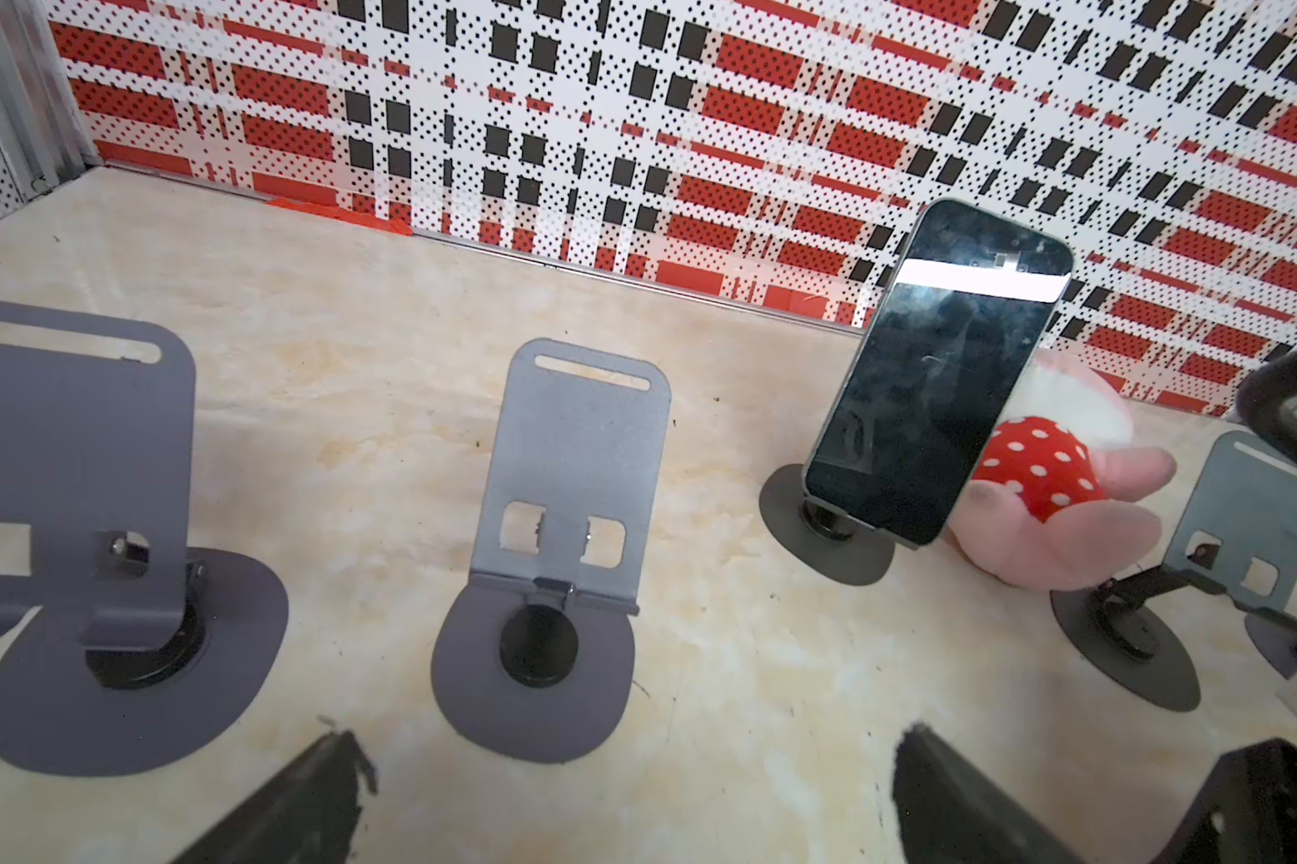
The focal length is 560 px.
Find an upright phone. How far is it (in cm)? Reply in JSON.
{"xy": [931, 385], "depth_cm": 27.0}
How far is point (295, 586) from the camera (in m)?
0.235
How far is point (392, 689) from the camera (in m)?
0.217
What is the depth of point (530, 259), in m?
0.531
